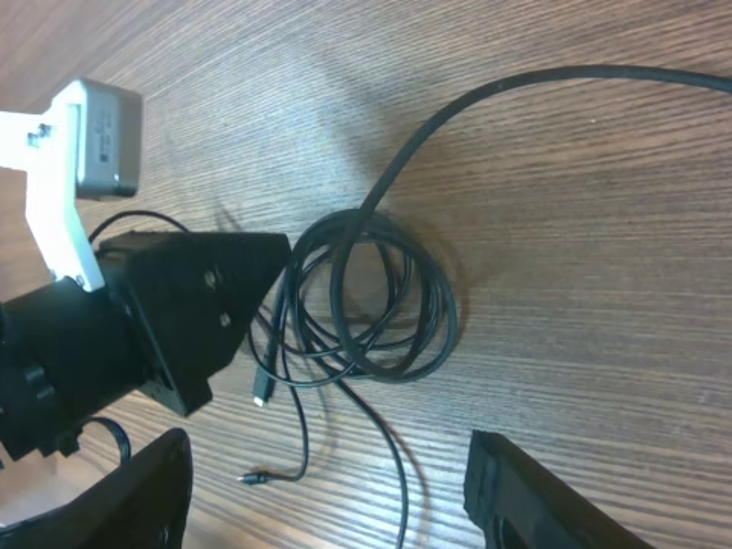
depth of the spot at (296, 183) (inches):
11.6
the spot at (182, 148) vs the spot at (80, 212) closest:
spot at (182, 148)
lens-to-spot at (78, 157) distance (inches):
6.8
Distance (the spot at (80, 212), the spot at (288, 296)) (inches):
10.6
far object the spot at (288, 296) vs the spot at (93, 449):
spot at (93, 449)
the spot at (93, 449) ↔ the spot at (296, 183) distance (inches):
16.0
camera range to the spot at (575, 324) (inches):
8.8
